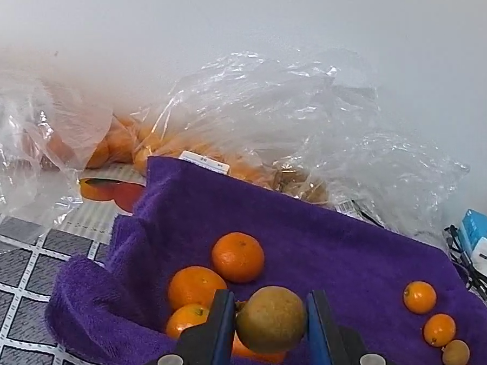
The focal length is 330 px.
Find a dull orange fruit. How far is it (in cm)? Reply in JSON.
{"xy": [195, 284], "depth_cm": 20.3}
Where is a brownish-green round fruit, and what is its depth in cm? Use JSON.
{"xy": [273, 318], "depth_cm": 10.5}
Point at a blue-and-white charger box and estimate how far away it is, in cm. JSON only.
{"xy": [486, 245], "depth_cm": 44.0}
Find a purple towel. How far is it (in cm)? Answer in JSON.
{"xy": [107, 313], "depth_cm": 15.3}
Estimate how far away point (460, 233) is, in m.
0.56
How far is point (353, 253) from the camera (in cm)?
35.2
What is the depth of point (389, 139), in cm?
41.4
